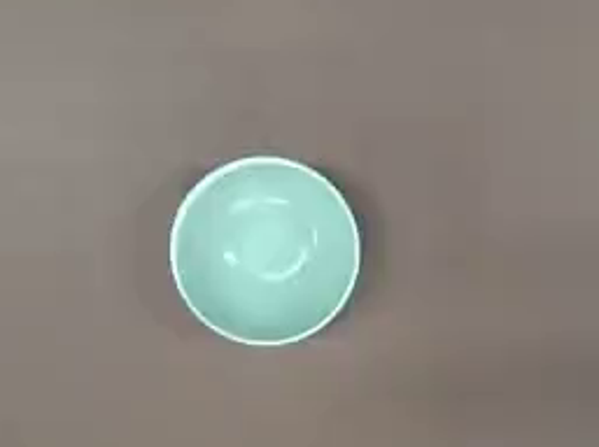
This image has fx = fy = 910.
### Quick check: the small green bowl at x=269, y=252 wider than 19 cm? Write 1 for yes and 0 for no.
0

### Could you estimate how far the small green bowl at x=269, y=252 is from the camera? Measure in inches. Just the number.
24.4

